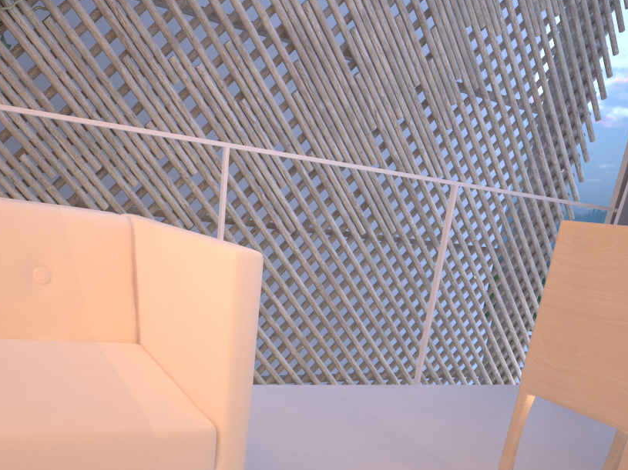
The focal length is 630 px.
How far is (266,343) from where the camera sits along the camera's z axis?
3261 mm

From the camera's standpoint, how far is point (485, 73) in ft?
17.1

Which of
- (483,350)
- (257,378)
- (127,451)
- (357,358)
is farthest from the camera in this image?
(483,350)

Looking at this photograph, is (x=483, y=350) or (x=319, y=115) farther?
(x=483, y=350)

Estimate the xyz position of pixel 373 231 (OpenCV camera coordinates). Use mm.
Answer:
(308, -6, 3546)

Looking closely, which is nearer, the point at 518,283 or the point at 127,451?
the point at 127,451

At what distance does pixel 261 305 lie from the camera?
3.22 m

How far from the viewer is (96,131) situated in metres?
2.78

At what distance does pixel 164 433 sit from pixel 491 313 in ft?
12.5

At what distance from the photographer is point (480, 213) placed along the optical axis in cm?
401

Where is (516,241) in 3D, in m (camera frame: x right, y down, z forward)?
(1.30, 0.05, 4.37)

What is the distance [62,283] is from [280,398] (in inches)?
26.4

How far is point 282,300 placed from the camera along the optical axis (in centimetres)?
465

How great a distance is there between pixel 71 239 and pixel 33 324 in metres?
0.11

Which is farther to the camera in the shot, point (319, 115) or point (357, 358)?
point (357, 358)

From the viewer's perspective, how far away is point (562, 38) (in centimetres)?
419

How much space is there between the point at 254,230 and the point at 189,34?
2.64ft

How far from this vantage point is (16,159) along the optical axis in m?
2.62

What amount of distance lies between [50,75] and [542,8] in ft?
8.43

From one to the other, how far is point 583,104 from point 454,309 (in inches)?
54.4

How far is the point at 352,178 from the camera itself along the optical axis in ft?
11.5

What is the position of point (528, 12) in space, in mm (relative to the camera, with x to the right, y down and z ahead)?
(1103, -1061, 3943)

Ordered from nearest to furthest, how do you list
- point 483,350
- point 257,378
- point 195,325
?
point 195,325
point 257,378
point 483,350
